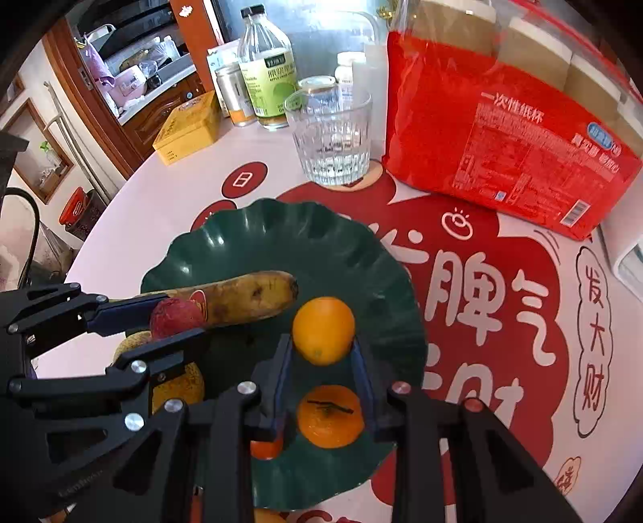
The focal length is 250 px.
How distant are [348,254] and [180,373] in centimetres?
13.5

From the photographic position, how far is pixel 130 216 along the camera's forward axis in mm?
279

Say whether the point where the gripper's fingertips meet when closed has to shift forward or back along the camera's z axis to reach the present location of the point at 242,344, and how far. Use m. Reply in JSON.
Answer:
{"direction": "forward", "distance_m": 0.041}

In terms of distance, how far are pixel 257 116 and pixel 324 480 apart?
418 millimetres

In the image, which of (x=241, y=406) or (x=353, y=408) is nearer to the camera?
(x=241, y=406)

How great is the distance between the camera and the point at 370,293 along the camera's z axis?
0.17m

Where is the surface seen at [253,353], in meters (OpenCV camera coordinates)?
(-0.050, 0.056, 0.166)

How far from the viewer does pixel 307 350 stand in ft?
0.36

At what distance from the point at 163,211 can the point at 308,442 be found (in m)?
0.31

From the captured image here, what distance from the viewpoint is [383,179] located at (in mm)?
237

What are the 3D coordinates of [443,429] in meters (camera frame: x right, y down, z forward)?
(0.040, 0.051, 0.062)

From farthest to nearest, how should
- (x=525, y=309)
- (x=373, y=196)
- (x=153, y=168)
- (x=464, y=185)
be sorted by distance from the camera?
(x=153, y=168) → (x=373, y=196) → (x=464, y=185) → (x=525, y=309)

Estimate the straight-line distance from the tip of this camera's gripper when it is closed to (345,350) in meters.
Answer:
0.02

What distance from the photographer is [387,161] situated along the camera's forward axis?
229 millimetres

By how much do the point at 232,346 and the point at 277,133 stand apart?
290 mm

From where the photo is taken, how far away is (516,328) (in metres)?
0.15

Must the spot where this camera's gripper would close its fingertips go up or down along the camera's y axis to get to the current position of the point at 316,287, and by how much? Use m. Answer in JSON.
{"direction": "up", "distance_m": 0.028}

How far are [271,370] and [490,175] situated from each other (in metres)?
0.22

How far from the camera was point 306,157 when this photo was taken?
223mm

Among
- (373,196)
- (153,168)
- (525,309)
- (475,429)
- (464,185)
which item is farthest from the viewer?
(153,168)

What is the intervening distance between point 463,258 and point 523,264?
0.226 ft

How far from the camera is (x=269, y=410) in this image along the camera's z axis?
0.07 metres

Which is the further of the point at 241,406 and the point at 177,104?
the point at 177,104

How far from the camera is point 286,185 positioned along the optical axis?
24.9cm

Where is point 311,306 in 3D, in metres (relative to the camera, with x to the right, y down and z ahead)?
(-0.005, 0.014, 0.117)

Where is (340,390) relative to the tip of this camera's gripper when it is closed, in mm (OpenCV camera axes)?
(9, 28, 0)

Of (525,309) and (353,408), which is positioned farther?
(525,309)
